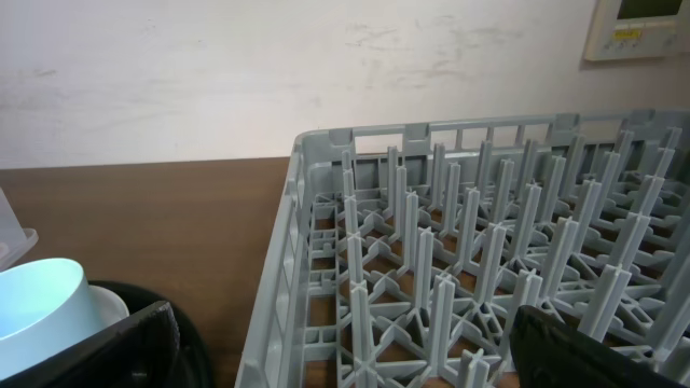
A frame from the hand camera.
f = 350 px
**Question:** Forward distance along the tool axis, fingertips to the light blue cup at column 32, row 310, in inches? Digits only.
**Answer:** 4

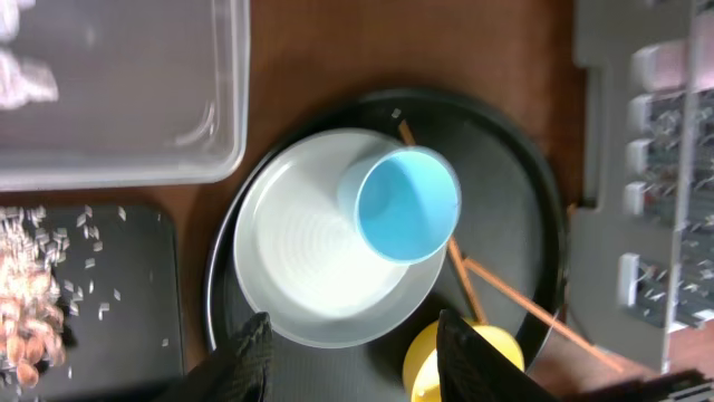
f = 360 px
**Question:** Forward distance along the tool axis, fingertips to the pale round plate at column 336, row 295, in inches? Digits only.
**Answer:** 8

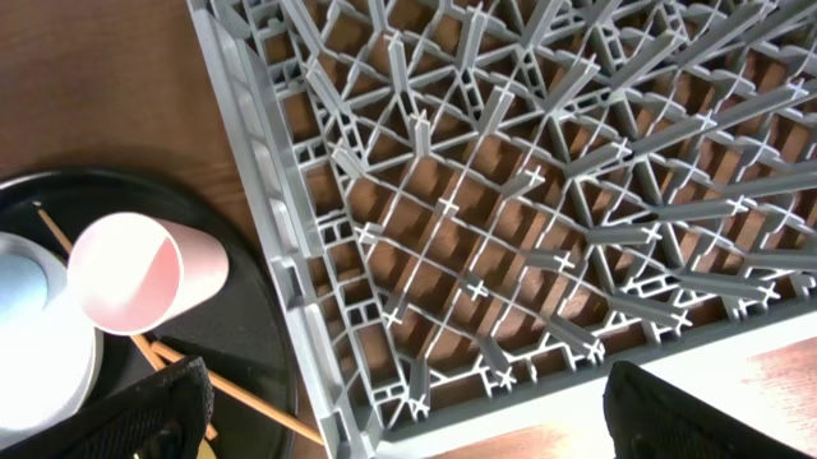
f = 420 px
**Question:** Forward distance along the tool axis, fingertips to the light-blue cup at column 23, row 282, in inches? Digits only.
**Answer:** 8

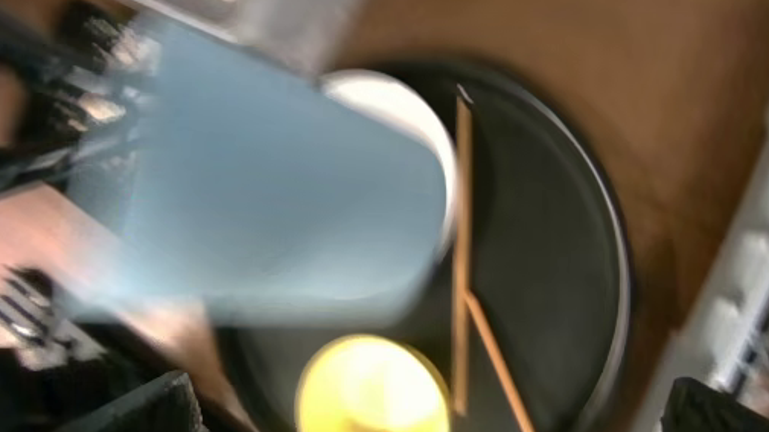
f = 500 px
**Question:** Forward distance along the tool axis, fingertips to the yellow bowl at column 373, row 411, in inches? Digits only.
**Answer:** 9

